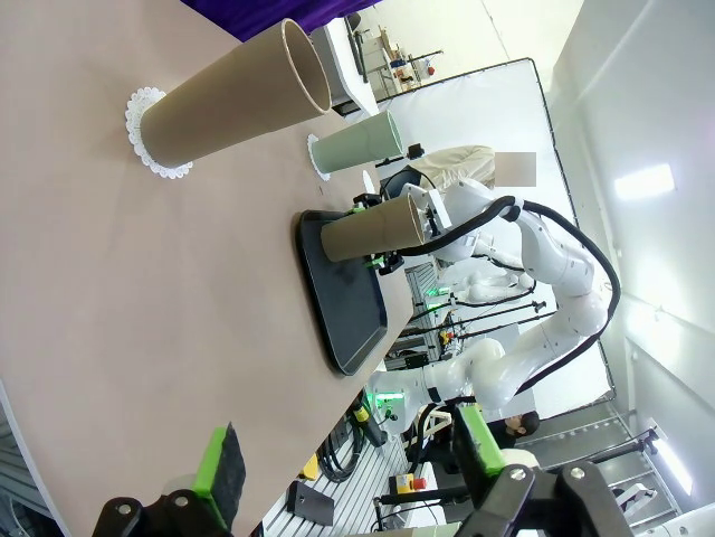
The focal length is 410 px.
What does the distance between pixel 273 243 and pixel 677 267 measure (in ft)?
11.399

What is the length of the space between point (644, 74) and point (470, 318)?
2470 millimetres

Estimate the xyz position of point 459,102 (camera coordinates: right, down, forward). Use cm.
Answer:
(93.8, -149.7, 317.9)

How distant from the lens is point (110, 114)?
0.272 metres

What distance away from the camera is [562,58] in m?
3.559

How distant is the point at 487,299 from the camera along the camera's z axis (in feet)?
8.982

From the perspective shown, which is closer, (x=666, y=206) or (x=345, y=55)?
(x=345, y=55)

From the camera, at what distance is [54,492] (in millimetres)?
162

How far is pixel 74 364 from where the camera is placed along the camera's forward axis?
20.6 centimetres

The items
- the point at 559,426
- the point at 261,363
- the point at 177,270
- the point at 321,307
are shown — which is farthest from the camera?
the point at 559,426

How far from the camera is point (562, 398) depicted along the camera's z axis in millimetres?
3274

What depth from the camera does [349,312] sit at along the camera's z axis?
2.352 feet

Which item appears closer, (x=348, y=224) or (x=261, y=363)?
(x=261, y=363)

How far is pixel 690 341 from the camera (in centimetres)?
243.6

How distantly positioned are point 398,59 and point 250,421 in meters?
4.156

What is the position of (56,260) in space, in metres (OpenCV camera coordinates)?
(-0.186, -0.011, 0.209)

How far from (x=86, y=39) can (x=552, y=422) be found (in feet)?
14.680

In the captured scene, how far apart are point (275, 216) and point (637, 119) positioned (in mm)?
3559

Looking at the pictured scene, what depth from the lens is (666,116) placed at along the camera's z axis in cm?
224.6

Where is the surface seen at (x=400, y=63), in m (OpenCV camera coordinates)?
(0.508, -2.166, 3.709)

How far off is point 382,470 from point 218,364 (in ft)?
2.888

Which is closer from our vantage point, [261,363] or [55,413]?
[55,413]

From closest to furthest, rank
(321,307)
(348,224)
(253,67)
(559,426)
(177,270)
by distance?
(253,67) → (177,270) → (321,307) → (348,224) → (559,426)
